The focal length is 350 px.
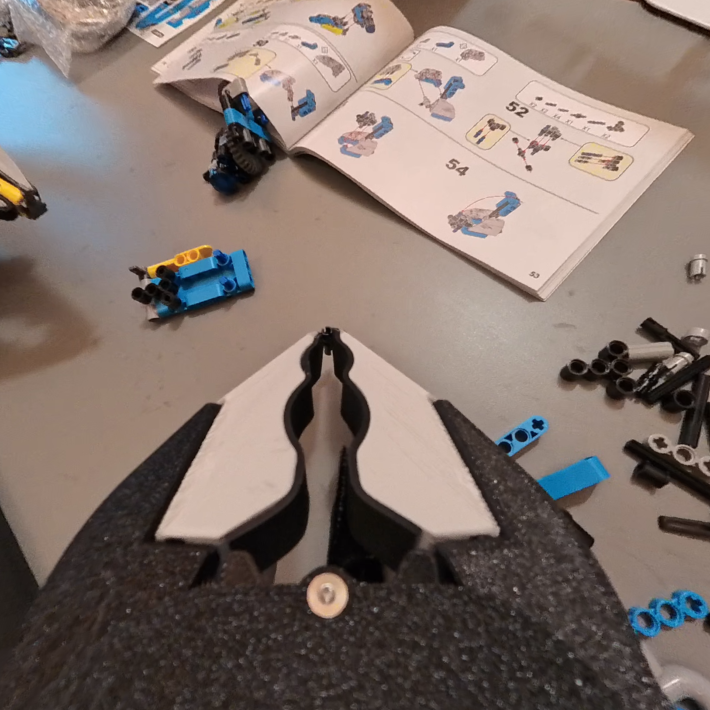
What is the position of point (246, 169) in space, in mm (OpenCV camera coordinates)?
(-69, -116, 221)

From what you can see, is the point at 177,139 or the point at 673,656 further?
the point at 177,139

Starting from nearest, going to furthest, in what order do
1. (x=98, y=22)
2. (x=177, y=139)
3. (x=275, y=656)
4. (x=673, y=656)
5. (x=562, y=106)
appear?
(x=275, y=656), (x=673, y=656), (x=562, y=106), (x=177, y=139), (x=98, y=22)

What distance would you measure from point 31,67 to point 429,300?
0.472 m

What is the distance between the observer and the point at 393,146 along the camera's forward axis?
213mm

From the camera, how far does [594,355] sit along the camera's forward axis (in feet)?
0.527

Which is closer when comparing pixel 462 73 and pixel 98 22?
pixel 462 73

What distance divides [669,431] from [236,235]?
234mm

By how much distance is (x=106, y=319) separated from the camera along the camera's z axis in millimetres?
204

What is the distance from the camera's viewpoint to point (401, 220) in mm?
204

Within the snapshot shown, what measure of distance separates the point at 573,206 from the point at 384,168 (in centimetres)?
10.1

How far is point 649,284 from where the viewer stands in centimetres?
17.0

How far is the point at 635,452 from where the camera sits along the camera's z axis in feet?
0.461

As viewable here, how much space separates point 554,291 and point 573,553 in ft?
0.464

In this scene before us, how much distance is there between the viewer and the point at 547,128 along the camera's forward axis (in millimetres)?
212

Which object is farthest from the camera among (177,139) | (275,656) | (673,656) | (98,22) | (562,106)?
(98,22)

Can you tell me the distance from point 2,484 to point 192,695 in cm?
21.2

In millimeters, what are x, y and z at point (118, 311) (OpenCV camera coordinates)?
(-144, -27, 205)

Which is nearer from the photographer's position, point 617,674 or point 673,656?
point 617,674

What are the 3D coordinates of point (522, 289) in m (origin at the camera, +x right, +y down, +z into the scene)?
(0.080, -0.031, 0.176)

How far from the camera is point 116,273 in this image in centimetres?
21.8

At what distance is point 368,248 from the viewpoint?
20.0cm

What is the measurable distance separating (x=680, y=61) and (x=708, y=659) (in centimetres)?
29.4
